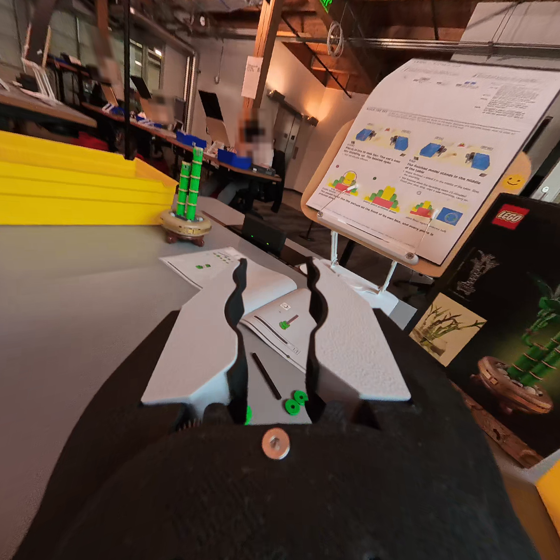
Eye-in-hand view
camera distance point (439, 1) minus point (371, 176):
2802 millimetres.
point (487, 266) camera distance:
298 millimetres.
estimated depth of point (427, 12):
3543 millimetres.
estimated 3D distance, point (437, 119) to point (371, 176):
138 millimetres.
